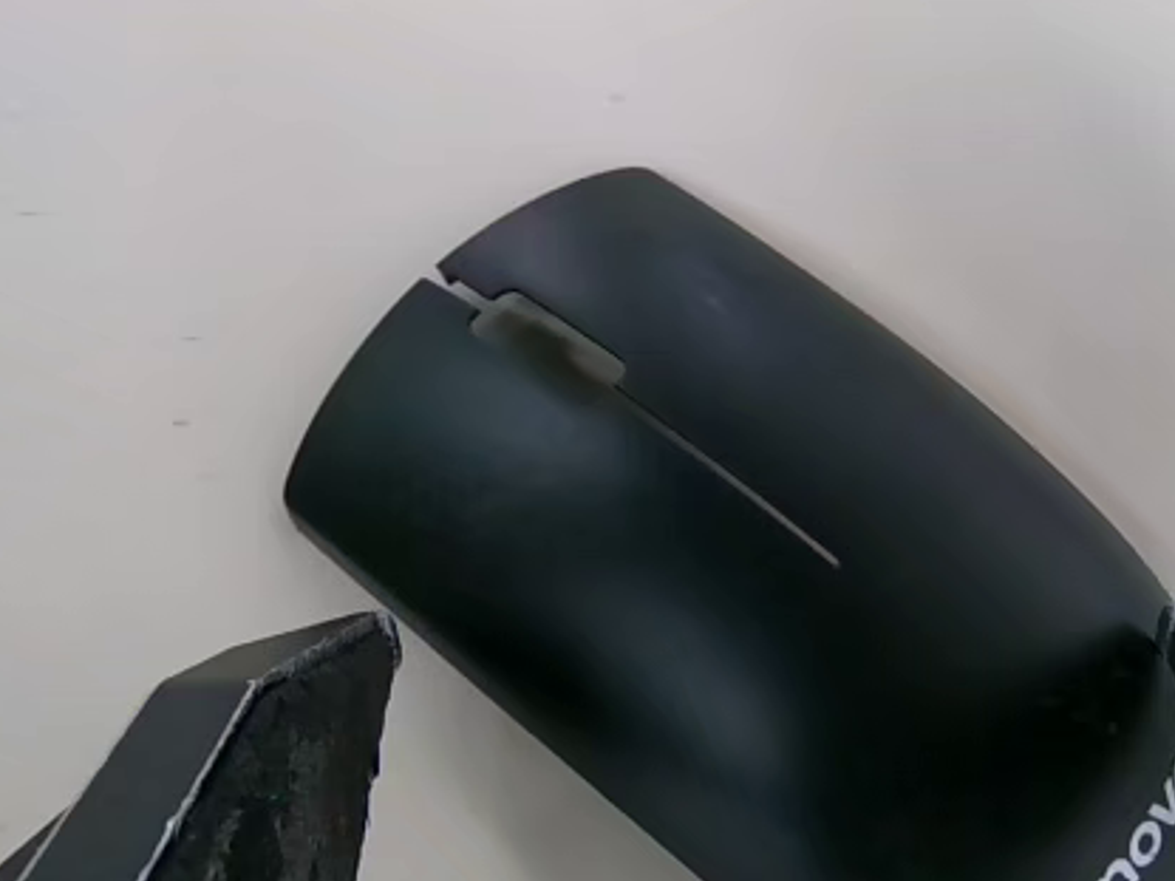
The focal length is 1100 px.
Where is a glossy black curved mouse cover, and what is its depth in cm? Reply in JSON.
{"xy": [780, 587], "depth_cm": 10.4}
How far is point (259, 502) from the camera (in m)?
0.117
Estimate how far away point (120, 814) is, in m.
0.062
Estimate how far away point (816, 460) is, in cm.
10.9
